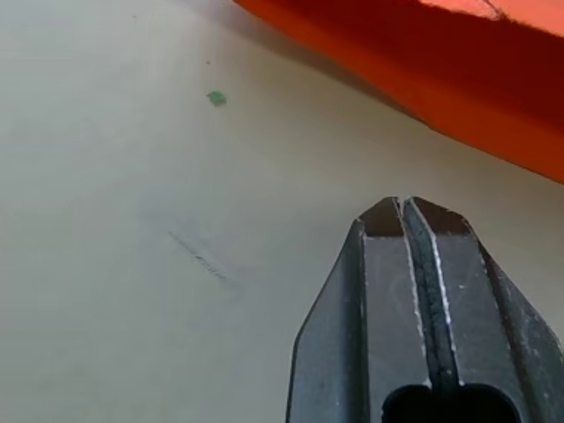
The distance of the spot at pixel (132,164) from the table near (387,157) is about 4.9 centimetres.
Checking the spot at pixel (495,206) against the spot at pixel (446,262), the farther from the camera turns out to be the spot at pixel (495,206).
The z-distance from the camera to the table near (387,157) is 11.3 centimetres.
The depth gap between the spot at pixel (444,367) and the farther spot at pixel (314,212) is 4.9 centimetres.
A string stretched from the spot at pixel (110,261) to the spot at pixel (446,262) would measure 6.2 centimetres.
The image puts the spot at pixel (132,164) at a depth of 11.6 centimetres.
